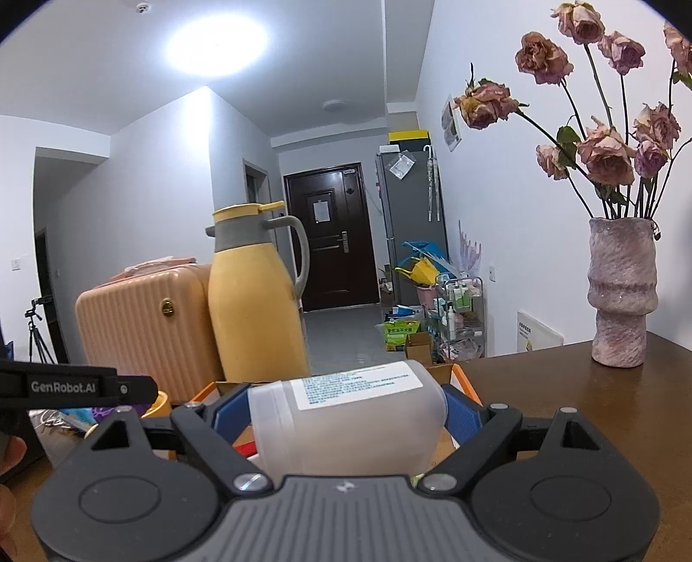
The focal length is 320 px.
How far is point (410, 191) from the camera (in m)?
2.80
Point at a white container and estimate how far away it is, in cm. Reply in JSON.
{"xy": [335, 432], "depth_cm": 10.4}
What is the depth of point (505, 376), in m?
0.46
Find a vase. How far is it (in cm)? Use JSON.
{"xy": [623, 295], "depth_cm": 35.0}
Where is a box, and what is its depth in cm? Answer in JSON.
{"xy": [419, 344], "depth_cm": 212.8}
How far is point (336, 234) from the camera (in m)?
4.62
